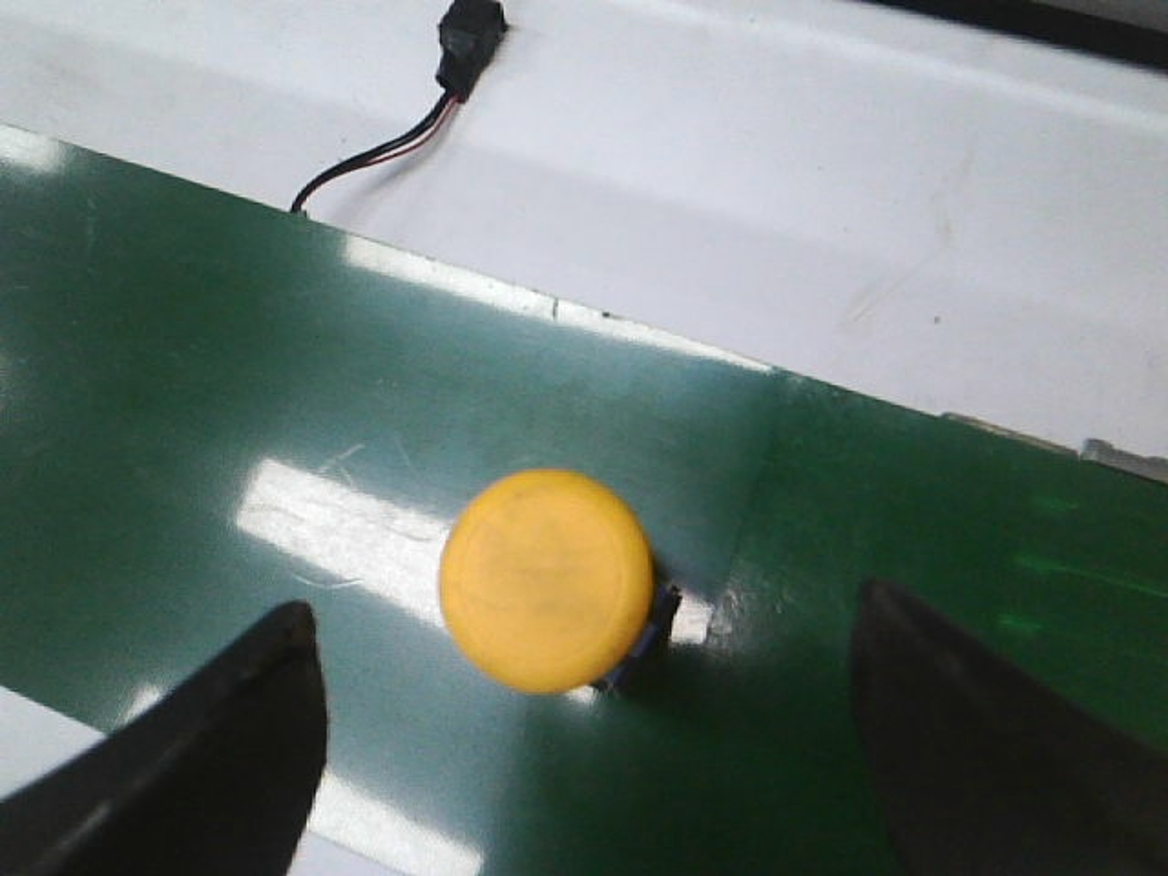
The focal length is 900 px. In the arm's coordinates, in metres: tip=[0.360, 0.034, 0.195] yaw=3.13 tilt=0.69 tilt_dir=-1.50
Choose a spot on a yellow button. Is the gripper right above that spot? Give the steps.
Yellow button: pixel (544, 579)
Spot straight below the gripper: (615, 677)
Gap right in the picture ≈ -0.011 m
Gap up in the picture ≈ 0.016 m
Picture right, in the arm's axes = (cos(yaw), sin(yaw)) = (cos(3.13), sin(3.13)) = (-1.000, 0.012)
Picture up, in the arm's axes = (-sin(yaw), cos(yaw)) = (-0.012, -1.000)
Move = gap right × picture right + gap up × picture up = -0.011 × (-1.000, 0.012) + 0.016 × (-0.012, -1.000) = (0.011, -0.016) m
Target = tip + move = (0.360, 0.034) + (0.011, -0.016) = (0.371, 0.018) m
Distance to move = √(0.011² + (-0.016)²) = 0.019 m
Lined up (within 0.02 m)? 0.019 < 0.02, so yes
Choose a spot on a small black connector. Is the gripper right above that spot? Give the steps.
Small black connector: pixel (471, 35)
Spot straight below the gripper: (615, 677)
Gap right in the picture ≈ -0.054 m
Gap up in the picture ≈ 0.242 m
Picture right, in the arm's axes = (cos(yaw), sin(yaw)) = (cos(3.13), sin(3.13)) = (-1.000, 0.012)
Picture up, in the arm's axes = (-sin(yaw), cos(yaw)) = (-0.012, -1.000)
Move = gap right × picture right + gap up × picture up = -0.054 × (-1.000, 0.012) + 0.242 × (-0.012, -1.000) = (0.051, -0.243) m
Target = tip + move = (0.360, 0.034) + (0.051, -0.243) = (0.411, -0.209) m
Distance to move = √(0.051² + (-0.243)²) = 0.248 m
Lined up (within 0.02 m)? 0.248 ≥ 0.02, so no
